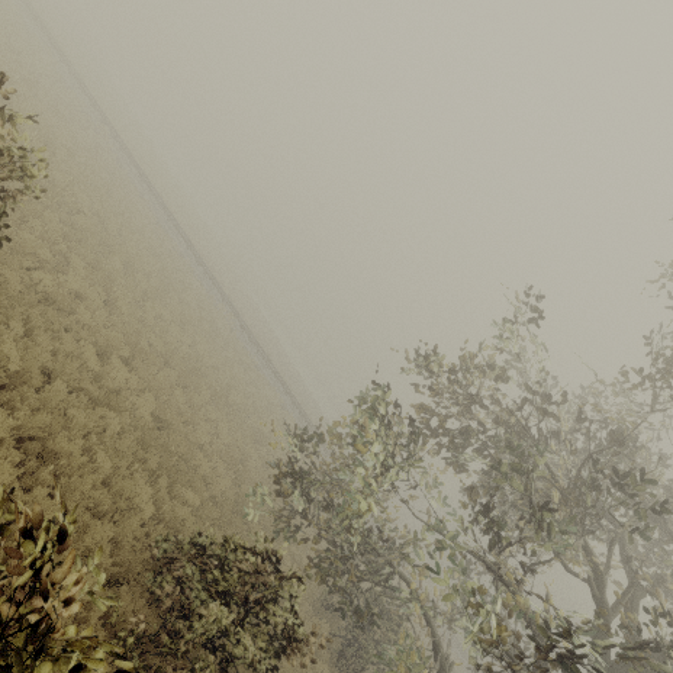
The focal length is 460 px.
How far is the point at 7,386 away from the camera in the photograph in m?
7.61

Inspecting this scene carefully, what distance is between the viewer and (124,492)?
8.42m

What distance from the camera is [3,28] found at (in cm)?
1924

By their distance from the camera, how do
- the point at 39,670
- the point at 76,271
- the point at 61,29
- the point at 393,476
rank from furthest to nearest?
the point at 61,29, the point at 76,271, the point at 393,476, the point at 39,670

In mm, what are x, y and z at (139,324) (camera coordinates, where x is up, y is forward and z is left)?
(450, 15112, 6737)

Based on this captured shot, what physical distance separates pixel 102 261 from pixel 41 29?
75.0 feet

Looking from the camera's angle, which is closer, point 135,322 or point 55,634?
point 55,634

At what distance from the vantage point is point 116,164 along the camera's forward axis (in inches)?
1032

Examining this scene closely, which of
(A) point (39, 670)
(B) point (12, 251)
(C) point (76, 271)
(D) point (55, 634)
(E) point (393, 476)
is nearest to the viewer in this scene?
(A) point (39, 670)

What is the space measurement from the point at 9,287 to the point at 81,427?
3102 mm

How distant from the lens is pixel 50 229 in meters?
11.6

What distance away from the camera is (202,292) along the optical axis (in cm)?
2741

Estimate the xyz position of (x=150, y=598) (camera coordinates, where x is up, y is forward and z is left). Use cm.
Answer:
(-447, 802, 326)

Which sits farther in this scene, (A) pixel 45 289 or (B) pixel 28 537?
(A) pixel 45 289

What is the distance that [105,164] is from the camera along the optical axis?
2225 centimetres

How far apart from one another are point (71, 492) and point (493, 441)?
8407 mm

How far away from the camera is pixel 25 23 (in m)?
24.3

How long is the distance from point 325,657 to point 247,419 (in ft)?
33.3

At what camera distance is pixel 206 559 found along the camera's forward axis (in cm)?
707

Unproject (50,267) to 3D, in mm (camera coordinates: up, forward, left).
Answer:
(1826, 11365, 7579)

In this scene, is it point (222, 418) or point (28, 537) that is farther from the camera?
point (222, 418)

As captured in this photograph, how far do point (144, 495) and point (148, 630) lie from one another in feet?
8.47
